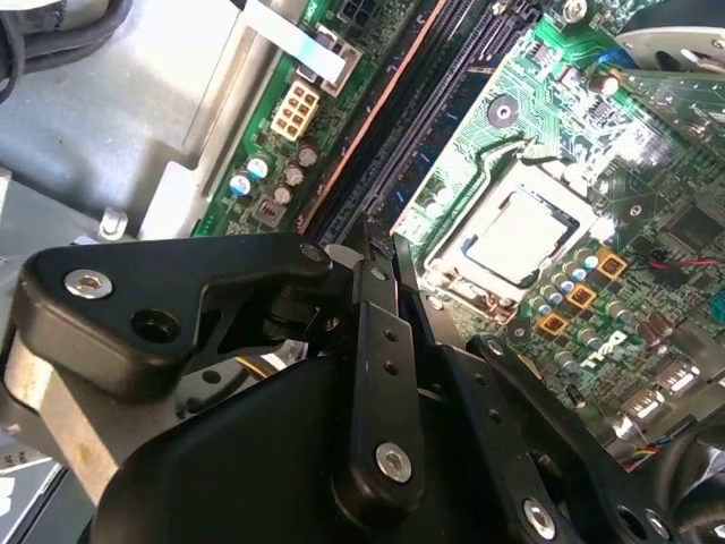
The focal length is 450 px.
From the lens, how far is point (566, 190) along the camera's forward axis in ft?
0.60

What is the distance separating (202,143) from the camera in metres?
0.19

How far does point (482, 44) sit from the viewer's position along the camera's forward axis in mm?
155

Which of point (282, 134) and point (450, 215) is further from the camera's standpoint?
point (450, 215)

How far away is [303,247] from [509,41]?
4.28 inches

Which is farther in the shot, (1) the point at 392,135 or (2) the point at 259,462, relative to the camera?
(1) the point at 392,135

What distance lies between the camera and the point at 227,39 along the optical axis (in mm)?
170

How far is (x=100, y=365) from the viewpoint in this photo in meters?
0.07

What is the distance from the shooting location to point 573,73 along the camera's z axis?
0.538 ft

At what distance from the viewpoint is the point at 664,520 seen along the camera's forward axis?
8.1 centimetres

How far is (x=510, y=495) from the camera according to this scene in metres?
0.07

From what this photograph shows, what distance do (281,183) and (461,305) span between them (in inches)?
3.98

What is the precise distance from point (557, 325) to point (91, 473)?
0.20 metres

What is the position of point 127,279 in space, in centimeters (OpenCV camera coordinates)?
(-3.9, 0.1, 7.5)

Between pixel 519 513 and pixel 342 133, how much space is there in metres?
0.14

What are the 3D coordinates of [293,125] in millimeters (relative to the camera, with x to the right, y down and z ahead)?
(-24, -52, 159)

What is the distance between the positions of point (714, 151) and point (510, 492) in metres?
0.17

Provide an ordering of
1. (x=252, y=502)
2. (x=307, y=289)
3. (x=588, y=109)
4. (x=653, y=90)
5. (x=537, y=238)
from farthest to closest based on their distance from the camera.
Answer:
1. (x=537, y=238)
2. (x=588, y=109)
3. (x=653, y=90)
4. (x=307, y=289)
5. (x=252, y=502)

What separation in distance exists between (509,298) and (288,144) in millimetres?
120

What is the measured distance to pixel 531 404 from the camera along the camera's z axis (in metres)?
0.10

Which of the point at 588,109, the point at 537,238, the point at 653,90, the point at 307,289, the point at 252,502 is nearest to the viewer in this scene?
the point at 252,502

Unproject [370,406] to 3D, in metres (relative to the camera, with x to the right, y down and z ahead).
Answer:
(0.002, 0.022, 0.072)

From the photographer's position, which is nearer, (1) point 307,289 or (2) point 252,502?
(2) point 252,502
